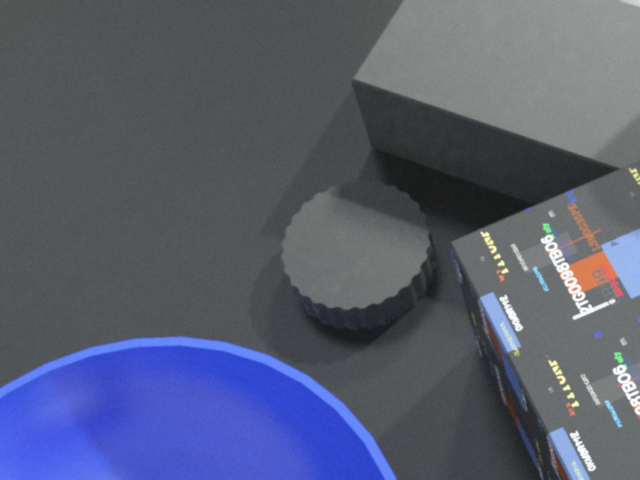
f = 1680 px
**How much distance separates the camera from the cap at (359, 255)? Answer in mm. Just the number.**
591

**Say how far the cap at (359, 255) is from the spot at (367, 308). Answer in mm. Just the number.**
21

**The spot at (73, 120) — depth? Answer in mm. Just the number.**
671

